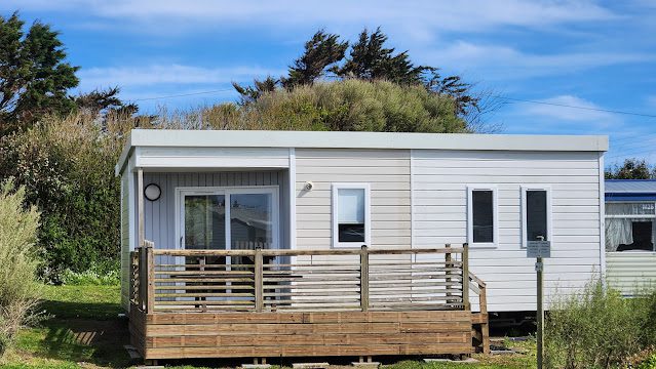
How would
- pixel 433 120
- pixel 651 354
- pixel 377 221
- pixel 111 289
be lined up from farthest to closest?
pixel 433 120
pixel 111 289
pixel 377 221
pixel 651 354

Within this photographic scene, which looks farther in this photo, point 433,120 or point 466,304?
point 433,120

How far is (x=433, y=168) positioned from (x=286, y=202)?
7.30ft

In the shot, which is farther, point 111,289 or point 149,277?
point 111,289

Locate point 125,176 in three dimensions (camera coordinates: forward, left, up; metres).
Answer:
(15.93, 3.41, 0.13)

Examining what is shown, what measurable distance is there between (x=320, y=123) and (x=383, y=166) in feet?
56.5

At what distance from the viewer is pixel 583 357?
35.7 feet

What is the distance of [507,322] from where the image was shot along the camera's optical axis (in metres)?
14.9

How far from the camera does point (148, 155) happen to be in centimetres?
1288

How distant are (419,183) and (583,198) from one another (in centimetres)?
267

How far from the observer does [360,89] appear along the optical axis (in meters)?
32.8

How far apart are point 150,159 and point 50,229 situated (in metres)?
9.96

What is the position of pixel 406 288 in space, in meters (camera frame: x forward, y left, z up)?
(13.48, -1.11, -1.49)

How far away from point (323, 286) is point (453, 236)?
8.84 ft

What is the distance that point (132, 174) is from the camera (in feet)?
46.9

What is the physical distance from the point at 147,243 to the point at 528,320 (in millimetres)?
6519

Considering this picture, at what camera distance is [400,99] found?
111 ft

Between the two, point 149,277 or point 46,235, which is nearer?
point 149,277

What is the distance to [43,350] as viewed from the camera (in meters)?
12.6

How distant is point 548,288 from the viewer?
46.9ft

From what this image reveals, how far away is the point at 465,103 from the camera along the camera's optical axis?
38906mm

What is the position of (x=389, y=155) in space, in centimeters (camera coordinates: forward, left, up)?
(1376, -90, 43)

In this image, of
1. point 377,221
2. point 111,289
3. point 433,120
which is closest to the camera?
point 377,221
